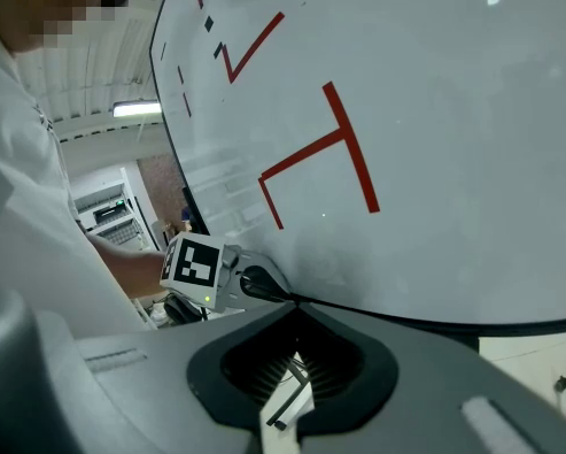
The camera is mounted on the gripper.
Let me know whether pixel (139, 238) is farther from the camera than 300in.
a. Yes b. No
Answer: b.
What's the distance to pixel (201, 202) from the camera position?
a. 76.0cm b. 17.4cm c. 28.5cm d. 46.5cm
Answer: d.
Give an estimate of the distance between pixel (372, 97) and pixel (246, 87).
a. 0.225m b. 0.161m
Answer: b.
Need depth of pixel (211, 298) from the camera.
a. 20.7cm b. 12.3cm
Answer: a.
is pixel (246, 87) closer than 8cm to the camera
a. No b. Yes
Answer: a.
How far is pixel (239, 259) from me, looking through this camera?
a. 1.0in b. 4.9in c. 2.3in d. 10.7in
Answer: d.
